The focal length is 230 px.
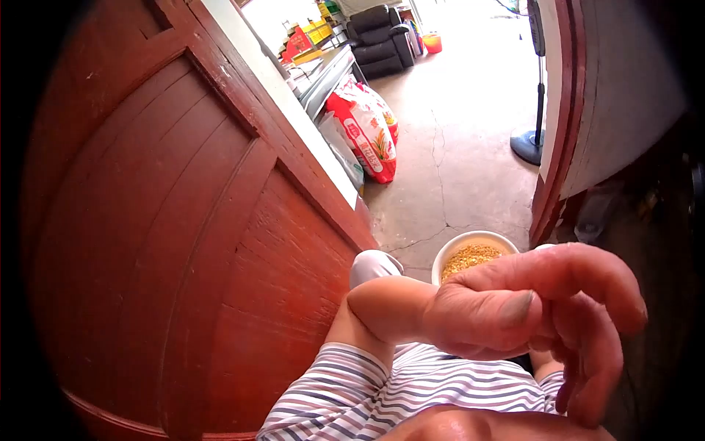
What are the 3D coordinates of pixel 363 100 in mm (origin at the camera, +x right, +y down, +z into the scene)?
(-4, -655, 1107)

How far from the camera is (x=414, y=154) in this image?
140.5 centimetres

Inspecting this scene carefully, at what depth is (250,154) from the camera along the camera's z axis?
41.3cm

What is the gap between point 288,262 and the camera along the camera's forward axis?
19.96 inches

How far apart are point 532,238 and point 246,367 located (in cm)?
111.0

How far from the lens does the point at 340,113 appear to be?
3.332 feet

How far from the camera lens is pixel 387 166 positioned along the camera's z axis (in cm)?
129.8

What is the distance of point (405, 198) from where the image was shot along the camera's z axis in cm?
127.9

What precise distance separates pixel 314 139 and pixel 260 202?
465mm

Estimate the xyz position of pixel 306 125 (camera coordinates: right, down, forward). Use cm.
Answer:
(-21.7, -36.0, 77.8)

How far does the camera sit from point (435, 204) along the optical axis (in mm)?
1172

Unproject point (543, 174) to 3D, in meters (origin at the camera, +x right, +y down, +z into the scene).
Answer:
(0.704, -0.182, 0.666)

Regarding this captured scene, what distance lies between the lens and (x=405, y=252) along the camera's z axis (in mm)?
1146

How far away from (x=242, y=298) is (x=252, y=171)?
0.830ft

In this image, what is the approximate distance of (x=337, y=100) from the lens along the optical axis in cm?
96.0

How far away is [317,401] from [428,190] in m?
1.20

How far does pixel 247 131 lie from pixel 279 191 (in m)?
0.16
